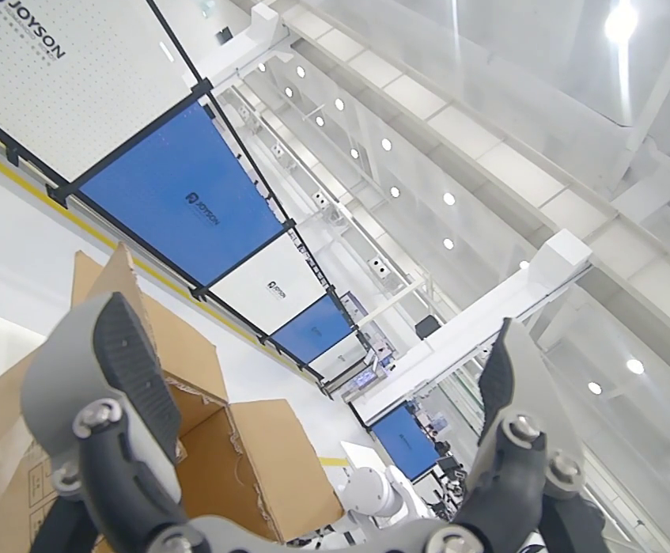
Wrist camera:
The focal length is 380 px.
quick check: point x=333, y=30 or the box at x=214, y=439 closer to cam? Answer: the box at x=214, y=439
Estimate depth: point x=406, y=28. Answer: roughly 645 cm
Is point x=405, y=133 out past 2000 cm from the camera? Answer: nope
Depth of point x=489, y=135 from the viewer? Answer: roughly 624 cm
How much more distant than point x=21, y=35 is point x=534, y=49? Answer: roughly 327 cm
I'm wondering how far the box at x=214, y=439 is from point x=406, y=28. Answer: roughly 745 cm
